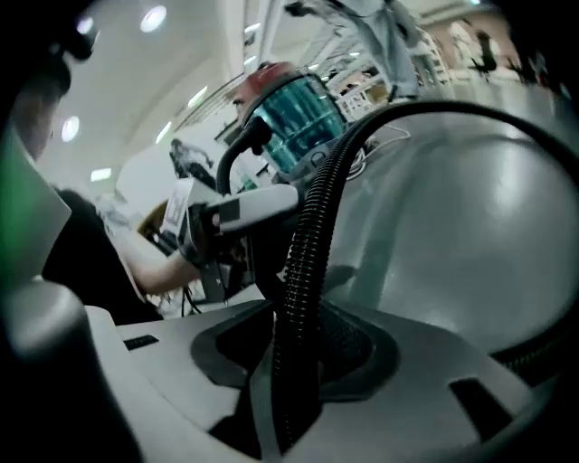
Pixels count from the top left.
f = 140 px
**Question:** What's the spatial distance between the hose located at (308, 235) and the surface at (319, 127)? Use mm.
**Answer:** 436

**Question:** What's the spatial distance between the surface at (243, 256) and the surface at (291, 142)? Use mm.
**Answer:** 396

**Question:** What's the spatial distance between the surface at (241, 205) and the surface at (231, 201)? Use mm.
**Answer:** 13

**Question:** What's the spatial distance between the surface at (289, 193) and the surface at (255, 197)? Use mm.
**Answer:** 30

